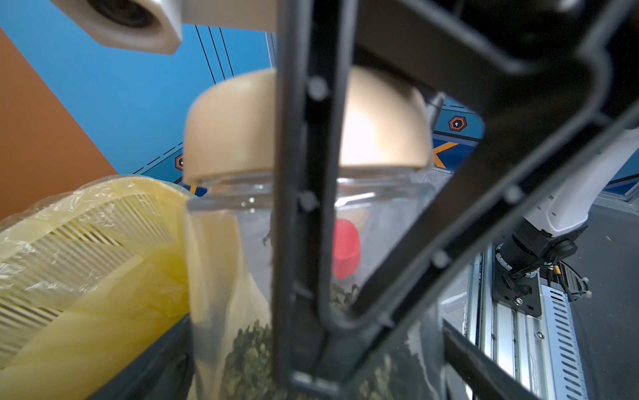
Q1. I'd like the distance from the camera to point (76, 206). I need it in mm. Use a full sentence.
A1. The camera sees point (76, 206) at a depth of 235 mm.

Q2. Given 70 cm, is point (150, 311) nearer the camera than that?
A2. Yep.

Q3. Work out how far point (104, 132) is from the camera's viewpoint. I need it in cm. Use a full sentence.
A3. In this image, the depth of point (104, 132) is roughly 45.0 cm.

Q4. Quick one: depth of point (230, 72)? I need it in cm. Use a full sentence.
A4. Point (230, 72) is at a depth of 65.8 cm.

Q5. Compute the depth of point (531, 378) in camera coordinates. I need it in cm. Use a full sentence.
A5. The depth of point (531, 378) is 33.9 cm.

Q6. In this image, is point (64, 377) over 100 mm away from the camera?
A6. Yep.

